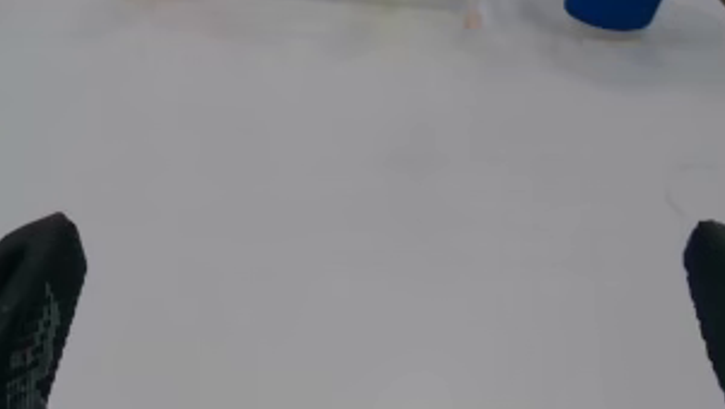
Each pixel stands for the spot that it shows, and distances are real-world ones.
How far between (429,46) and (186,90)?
0.513 ft

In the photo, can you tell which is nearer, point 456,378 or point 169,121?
point 456,378

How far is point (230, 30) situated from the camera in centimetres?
49.2

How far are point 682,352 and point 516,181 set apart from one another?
0.119 metres

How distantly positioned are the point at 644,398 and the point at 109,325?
0.672ft

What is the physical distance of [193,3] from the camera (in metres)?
0.518

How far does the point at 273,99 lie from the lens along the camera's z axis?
433 mm

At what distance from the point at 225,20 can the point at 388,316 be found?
26.7 centimetres

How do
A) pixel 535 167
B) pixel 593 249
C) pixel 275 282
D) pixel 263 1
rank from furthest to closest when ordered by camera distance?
pixel 263 1
pixel 535 167
pixel 593 249
pixel 275 282

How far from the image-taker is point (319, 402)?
27.6 centimetres

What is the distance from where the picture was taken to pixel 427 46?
0.498 m

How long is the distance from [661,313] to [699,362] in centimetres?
2.8

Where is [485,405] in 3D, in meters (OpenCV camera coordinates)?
(0.045, 0.074, 0.283)

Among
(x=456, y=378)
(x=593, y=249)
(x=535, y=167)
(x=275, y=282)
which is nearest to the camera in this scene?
(x=456, y=378)

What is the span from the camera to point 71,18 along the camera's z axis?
0.488 metres

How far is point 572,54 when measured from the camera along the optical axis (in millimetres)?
509

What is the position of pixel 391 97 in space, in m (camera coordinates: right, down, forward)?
(0.016, -0.059, 0.447)

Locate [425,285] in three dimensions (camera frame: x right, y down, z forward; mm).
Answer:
(26, 34, 330)

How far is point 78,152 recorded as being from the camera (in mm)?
379

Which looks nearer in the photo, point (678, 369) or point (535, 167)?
point (678, 369)

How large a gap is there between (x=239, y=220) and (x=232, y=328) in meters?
0.066

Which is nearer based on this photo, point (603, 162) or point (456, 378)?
point (456, 378)

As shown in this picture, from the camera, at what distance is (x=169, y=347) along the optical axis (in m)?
0.289
